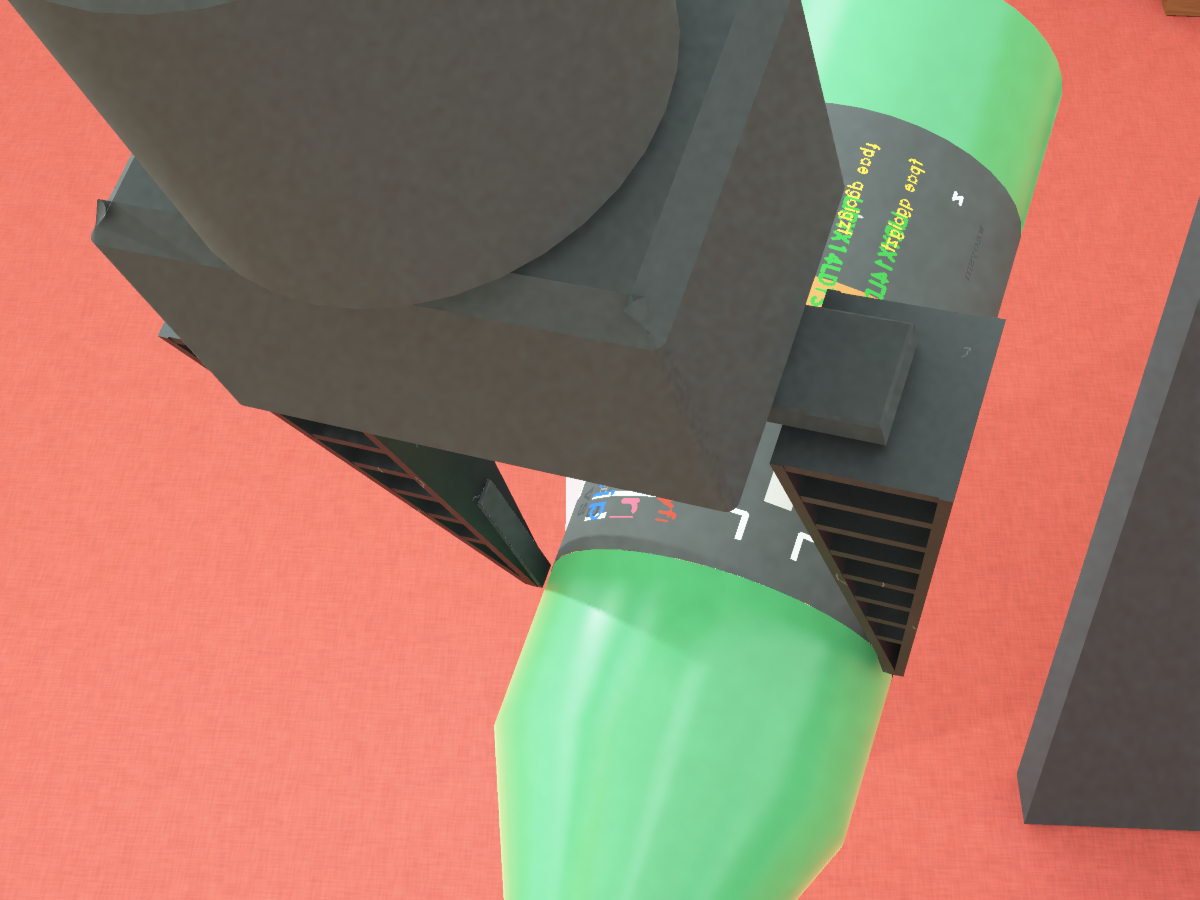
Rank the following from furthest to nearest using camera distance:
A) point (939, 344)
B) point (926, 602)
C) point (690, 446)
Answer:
point (926, 602)
point (939, 344)
point (690, 446)

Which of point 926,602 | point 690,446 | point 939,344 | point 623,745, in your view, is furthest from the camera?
point 926,602

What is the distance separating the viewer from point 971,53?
40.5cm

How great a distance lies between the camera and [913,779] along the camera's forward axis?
143.2 cm

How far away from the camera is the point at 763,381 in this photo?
24.7 cm

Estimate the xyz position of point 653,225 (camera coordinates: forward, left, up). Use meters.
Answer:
(0.210, -0.006, 0.026)

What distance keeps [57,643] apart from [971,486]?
0.804 meters

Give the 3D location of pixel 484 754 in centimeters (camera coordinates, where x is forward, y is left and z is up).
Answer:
(144.0, 9.1, -23.9)

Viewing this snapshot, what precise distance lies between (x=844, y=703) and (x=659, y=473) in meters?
0.135

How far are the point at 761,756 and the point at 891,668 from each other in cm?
3.5

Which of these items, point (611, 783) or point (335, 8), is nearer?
point (335, 8)

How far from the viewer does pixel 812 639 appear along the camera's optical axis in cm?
35.8

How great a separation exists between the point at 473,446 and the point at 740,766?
4.58 inches

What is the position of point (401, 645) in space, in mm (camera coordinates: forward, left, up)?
(1515, 164, -161)

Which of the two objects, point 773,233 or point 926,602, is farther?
point 926,602

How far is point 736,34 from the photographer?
0.220 meters

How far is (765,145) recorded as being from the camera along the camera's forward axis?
22.7 centimetres

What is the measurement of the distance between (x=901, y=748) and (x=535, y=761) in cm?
113.6

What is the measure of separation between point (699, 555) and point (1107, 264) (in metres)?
1.612

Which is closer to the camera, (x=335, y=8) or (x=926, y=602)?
(x=335, y=8)

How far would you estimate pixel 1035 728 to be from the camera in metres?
1.376

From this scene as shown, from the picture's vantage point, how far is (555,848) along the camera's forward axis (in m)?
0.353

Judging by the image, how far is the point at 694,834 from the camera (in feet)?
1.136
